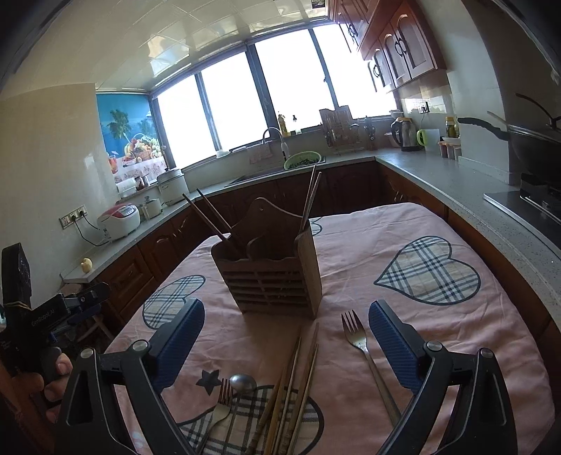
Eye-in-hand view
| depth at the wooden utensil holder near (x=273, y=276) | 12 inches |
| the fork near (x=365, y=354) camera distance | 9 inches |
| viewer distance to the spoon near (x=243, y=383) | 9 inches |
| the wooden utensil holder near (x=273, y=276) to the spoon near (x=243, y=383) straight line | 6 inches |
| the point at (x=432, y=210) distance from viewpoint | 24 inches |
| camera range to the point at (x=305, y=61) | 64 inches |
